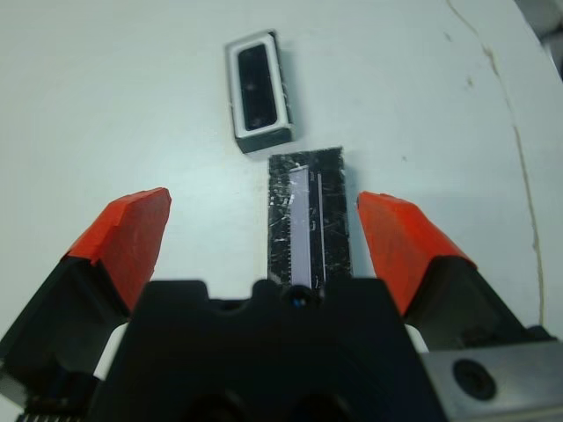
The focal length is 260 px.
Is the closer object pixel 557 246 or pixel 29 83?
pixel 557 246

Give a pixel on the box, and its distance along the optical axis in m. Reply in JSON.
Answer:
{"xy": [257, 88], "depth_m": 0.219}

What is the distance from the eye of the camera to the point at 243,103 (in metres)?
0.220

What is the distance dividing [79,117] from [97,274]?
1.097 feet

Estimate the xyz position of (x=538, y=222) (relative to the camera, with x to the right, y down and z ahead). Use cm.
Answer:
(16.8, 0.1, 15.8)

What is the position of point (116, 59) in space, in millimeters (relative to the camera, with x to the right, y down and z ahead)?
(-184, -202, 327)

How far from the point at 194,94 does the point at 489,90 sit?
249 mm

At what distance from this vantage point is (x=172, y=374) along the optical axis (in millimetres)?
44

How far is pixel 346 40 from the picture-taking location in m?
0.232

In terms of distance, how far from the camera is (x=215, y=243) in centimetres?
21.9

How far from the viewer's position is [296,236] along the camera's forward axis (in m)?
0.179

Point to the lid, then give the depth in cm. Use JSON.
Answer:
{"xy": [307, 216], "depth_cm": 18.1}

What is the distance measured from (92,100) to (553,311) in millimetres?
459

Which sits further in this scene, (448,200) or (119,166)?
(119,166)

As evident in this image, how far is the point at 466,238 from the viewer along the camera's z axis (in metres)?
0.167

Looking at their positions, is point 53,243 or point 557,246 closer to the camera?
point 557,246

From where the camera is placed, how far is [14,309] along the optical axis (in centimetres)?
27.3

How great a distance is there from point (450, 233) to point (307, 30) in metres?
0.218

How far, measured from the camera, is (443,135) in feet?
0.614
